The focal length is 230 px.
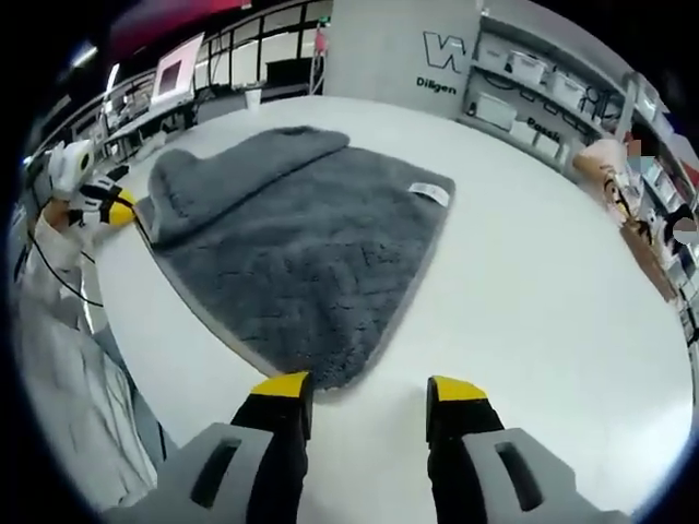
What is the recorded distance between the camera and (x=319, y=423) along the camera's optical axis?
104 mm

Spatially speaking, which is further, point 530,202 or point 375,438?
point 530,202

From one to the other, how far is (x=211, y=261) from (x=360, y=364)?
14.7 centimetres

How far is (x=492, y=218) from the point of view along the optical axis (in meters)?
0.26

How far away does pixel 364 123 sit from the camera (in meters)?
0.50

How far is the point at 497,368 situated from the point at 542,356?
0.178 feet

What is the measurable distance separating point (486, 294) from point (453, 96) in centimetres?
310.6

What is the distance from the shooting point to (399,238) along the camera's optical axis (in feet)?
0.67

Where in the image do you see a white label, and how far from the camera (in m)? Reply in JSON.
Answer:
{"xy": [429, 193], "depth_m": 0.266}

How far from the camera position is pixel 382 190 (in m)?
0.26

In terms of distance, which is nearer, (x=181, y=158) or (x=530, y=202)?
(x=181, y=158)

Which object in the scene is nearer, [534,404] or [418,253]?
[534,404]

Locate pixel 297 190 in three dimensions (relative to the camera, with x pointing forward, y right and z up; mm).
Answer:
(245, -71, 90)

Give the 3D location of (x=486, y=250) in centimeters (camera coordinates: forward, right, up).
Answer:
(21.3, 13.2, 2.0)

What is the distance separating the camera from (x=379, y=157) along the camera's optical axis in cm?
33.0

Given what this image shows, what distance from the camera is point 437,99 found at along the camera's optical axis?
7.314ft

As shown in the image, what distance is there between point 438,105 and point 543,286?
308.3 centimetres

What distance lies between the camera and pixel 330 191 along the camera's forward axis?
0.25 m
